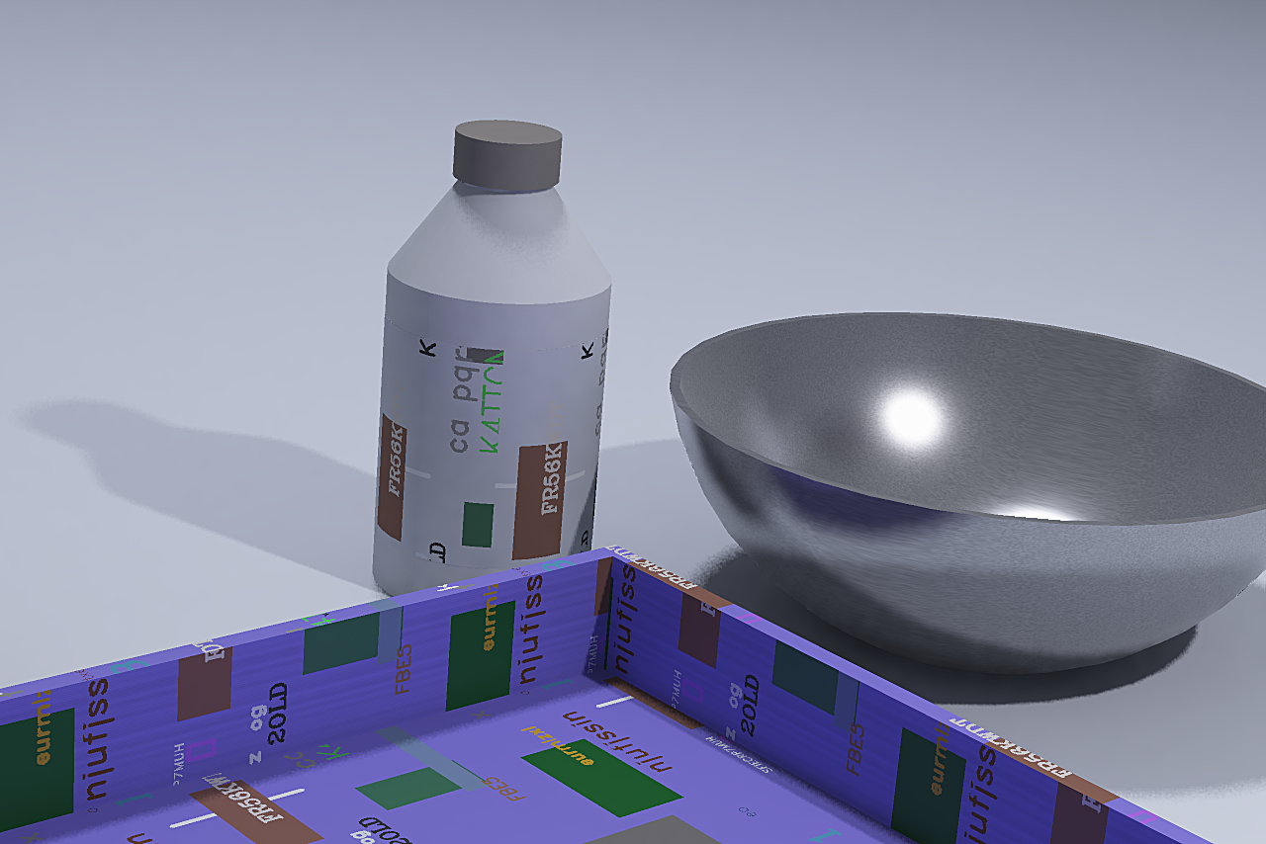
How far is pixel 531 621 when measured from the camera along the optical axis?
0.705m

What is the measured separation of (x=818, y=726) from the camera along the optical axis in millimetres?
665

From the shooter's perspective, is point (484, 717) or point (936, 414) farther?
point (936, 414)

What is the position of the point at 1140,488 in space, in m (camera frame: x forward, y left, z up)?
(0.832, -0.157, -0.021)

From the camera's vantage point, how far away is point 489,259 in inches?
29.04

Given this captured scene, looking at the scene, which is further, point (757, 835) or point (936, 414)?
point (936, 414)

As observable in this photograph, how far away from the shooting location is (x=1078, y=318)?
111.2 cm

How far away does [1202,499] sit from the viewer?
0.813 metres

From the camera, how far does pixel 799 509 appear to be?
709 millimetres

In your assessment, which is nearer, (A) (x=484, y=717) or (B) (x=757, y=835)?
(B) (x=757, y=835)

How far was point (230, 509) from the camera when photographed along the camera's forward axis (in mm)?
829

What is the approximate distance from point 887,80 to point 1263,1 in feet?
1.716

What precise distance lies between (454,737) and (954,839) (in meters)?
0.131

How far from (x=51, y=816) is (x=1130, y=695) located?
30.0cm

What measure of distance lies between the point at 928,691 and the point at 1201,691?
3.12 inches

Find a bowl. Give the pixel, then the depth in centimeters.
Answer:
(983, 453), 85.4 centimeters

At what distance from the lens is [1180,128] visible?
1505 millimetres

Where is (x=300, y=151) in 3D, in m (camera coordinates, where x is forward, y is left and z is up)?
(1.289, 0.159, 0.130)
